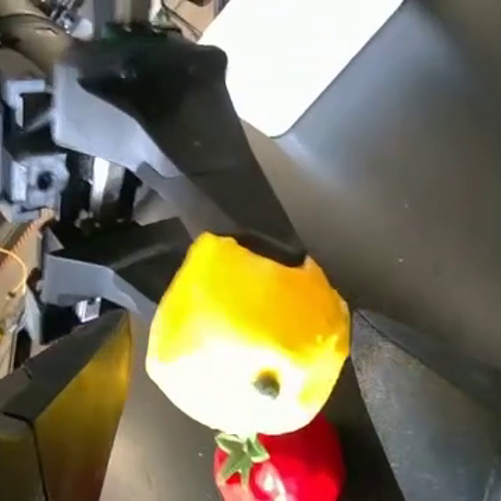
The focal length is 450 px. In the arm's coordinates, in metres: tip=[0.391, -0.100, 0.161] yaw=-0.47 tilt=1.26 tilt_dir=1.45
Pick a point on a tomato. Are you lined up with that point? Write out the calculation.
Tomato: at (273, 466)
Where the gripper would land if lowered vertically: (247, 332)
Offset right in the image ≈ -0.081 m, after correcting for the viewing angle (in raw pixels, the point is right of the landing spot)
Offset up in the image ≈ 0.013 m, after correcting for the viewing angle (in raw pixels, the point is below the landing spot)
Image right, in the arm's axes = (cos(yaw), sin(yaw)) = (cos(-0.47), sin(-0.47)) = (0.892, -0.453)
Image up, in the arm's axes = (-sin(yaw), cos(yaw)) = (0.453, 0.892)
Move = offset right × image right + offset up × image up = -0.081 × (0.892, -0.453) + 0.013 × (0.453, 0.892) = (-0.066, 0.048) m
New position = tip + move = (0.391, -0.100) + (-0.066, 0.048) = (0.325, -0.052) m
Length of the move = √((-0.066)² + 0.048²) = 0.082 m
Lined up (within 0.02 m)? 0.082 ≥ 0.02, so no
